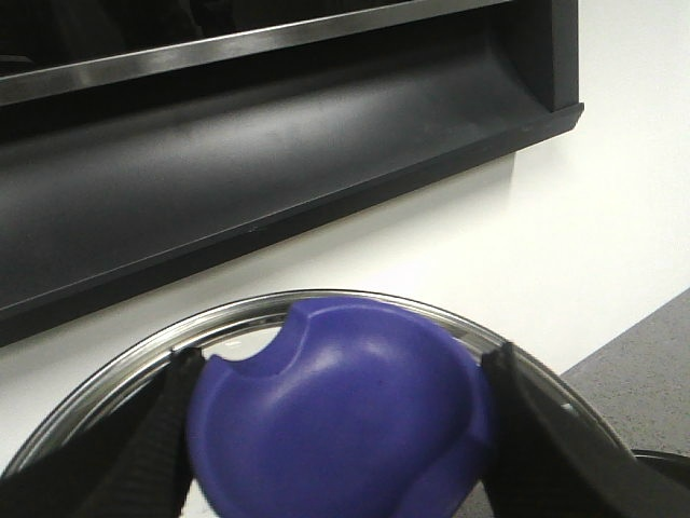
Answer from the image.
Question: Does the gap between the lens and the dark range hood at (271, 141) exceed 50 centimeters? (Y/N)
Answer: N

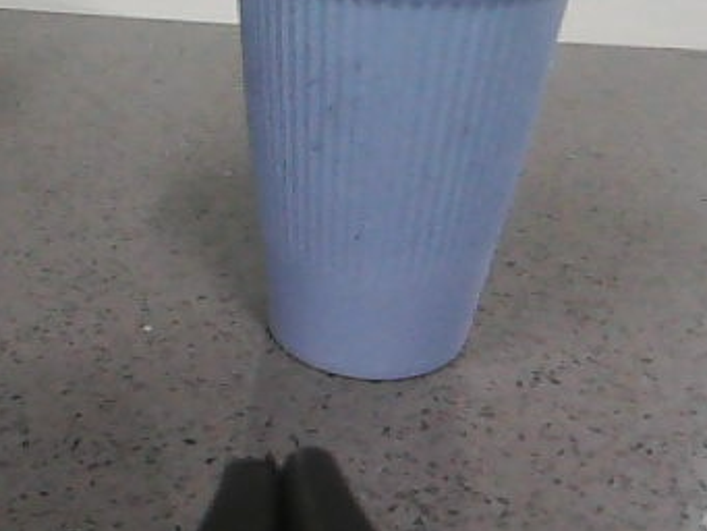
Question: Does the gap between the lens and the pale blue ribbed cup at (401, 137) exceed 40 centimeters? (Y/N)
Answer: N

